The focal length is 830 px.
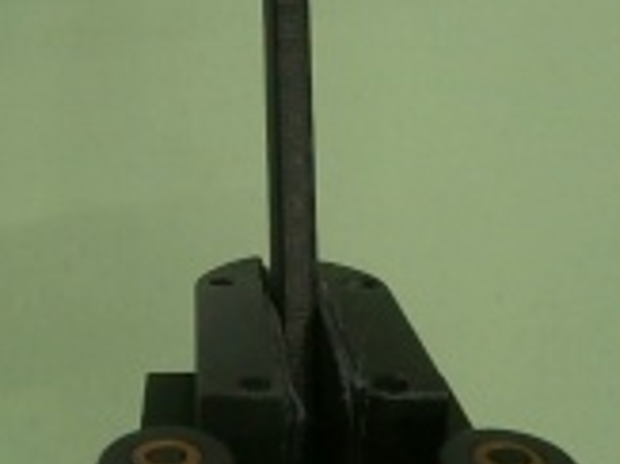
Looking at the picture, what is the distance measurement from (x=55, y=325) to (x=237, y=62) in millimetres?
72

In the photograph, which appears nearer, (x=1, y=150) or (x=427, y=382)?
(x=427, y=382)

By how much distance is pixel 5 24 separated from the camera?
0.16 m

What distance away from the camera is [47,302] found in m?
0.14

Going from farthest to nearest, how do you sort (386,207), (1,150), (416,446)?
(386,207) > (1,150) > (416,446)

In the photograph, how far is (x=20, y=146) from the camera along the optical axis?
0.501 feet

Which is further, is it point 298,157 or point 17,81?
point 17,81

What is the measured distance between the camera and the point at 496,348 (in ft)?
0.60

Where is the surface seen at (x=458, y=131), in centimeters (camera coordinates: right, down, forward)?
(3.3, -2.3, 20.2)

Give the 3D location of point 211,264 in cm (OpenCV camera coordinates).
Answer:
(-2.0, 0.6, 16.2)

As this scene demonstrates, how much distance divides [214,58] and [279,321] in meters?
0.10

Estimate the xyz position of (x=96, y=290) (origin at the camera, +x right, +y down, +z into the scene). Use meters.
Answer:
(-0.039, 0.011, 0.148)

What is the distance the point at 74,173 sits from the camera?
0.509ft

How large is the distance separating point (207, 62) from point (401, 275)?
0.06 metres

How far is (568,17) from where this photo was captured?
23.5 cm

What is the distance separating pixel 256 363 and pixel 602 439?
0.421 feet

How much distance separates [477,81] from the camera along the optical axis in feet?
0.69

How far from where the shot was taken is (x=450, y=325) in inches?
7.06

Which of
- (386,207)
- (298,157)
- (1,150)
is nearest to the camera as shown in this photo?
(298,157)

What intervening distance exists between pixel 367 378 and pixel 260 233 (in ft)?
0.30

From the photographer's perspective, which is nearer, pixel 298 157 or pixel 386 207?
pixel 298 157

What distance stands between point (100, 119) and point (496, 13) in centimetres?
11.1

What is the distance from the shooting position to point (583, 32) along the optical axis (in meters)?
0.23
